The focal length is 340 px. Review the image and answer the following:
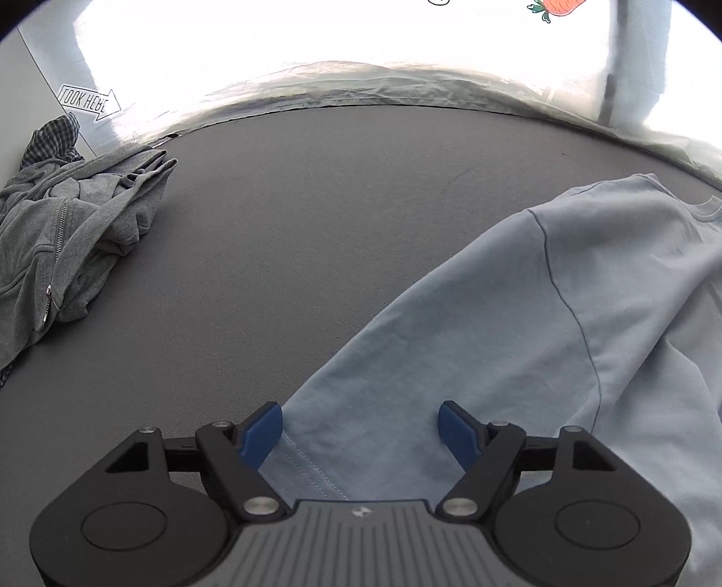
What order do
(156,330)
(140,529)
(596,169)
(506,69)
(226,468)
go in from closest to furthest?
(140,529)
(226,468)
(156,330)
(596,169)
(506,69)

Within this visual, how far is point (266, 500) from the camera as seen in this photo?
0.063 m

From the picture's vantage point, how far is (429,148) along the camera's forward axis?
11.51 inches

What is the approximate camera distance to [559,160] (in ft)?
0.876

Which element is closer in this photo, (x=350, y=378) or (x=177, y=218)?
(x=350, y=378)

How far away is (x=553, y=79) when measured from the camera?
0.276 metres

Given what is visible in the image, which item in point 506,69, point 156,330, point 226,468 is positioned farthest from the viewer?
point 506,69

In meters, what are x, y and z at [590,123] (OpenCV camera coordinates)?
(0.283, -0.252, 0.283)

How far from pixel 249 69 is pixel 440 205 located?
1.310ft

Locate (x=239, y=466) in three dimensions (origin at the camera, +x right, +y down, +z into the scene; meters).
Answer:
(-0.030, 0.034, 0.075)

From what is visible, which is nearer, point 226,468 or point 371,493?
point 226,468

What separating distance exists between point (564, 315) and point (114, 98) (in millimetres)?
702

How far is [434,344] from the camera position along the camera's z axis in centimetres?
15.8

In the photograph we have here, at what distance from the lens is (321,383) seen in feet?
0.508

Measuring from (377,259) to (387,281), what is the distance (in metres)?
0.020

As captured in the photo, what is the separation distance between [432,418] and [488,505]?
8.8 cm

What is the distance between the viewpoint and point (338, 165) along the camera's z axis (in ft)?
0.962

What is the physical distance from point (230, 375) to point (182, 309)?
0.253 ft

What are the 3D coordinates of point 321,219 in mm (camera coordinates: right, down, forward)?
(-30, -86, 253)

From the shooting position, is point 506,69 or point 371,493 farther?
point 506,69

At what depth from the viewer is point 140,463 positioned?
78mm

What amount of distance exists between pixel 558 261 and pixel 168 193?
1.311 ft

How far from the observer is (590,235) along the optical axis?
15.6 cm
